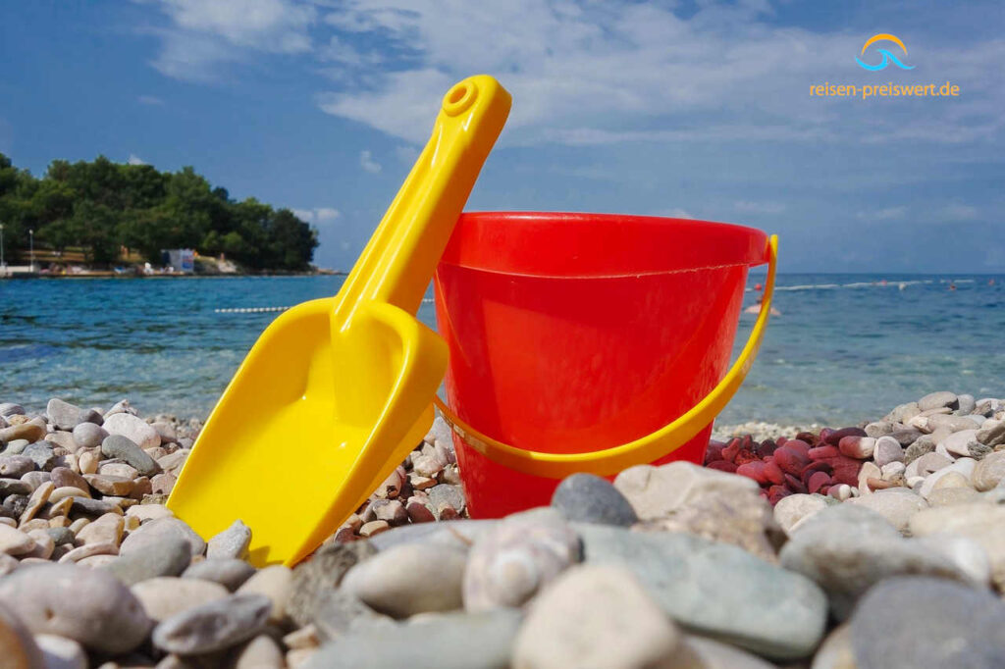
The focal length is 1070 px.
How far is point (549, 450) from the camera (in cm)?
54.3
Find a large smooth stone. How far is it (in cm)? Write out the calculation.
Position in the image: (716, 588)
Edge pixels: (574, 526), (821, 632)
Size in the image = sqrt((821 - 574)^2 + (632 - 526)^2) = 269 px
Physical size: about 8.9 cm
Distance = focal length * physical size / size in the image = 1070 * 8.9 / 269 = 35.4 cm
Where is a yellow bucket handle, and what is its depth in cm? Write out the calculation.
Position in the image: (644, 443)
Edge pixels: (508, 467), (756, 356)
Size in the image = sqrt((756 - 508)^2 + (467 - 356)^2) = 272 px
Physical size: about 13.6 cm
Distance = focal length * physical size / size in the image = 1070 * 13.6 / 272 = 53.5 cm
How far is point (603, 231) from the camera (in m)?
0.502
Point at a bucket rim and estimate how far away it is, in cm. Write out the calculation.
Position in the image: (597, 244)
Edge pixels: (449, 241), (766, 247)
Size in the image = sqrt((766 - 449)^2 + (247 - 241)^2) = 317 px
Physical size: about 15.1 cm
Distance = focal length * physical size / size in the image = 1070 * 15.1 / 317 = 51.0 cm
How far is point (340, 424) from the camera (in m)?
0.568
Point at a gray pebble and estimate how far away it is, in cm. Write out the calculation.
Position in the image: (213, 625)
Edge pixels: (154, 643), (271, 608)
Size in the image = sqrt((271 - 154)^2 + (643 - 608)^2) = 122 px
Physical size: about 4.1 cm
Distance = focal length * physical size / size in the image = 1070 * 4.1 / 122 = 36.0 cm
